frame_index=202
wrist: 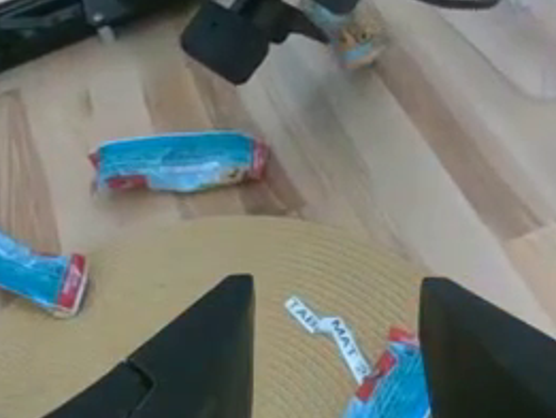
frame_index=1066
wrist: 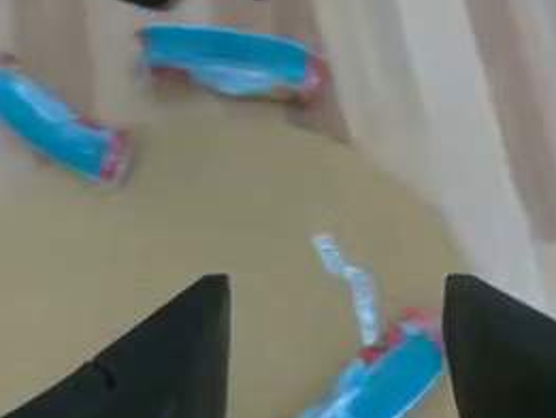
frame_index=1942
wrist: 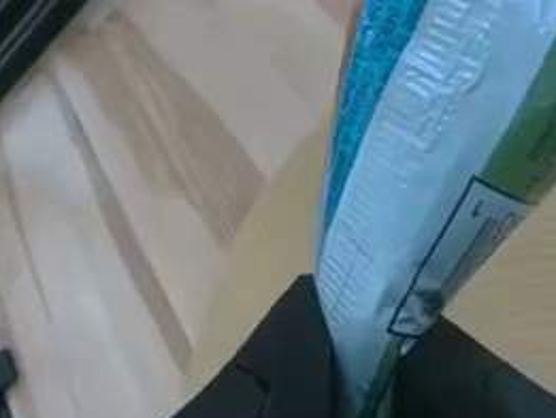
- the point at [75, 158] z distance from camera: 19.2 in
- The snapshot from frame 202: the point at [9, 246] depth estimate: 18.6 in
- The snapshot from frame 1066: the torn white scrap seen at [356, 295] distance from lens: 16.1 in
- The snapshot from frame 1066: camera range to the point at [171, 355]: 3.0 in
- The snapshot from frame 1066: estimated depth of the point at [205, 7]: 19.7 in
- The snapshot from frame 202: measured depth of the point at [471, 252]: 16.3 in
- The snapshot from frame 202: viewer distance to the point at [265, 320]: 16.4 in
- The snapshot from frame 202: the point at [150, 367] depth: 2.9 in
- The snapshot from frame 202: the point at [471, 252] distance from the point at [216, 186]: 7.1 in
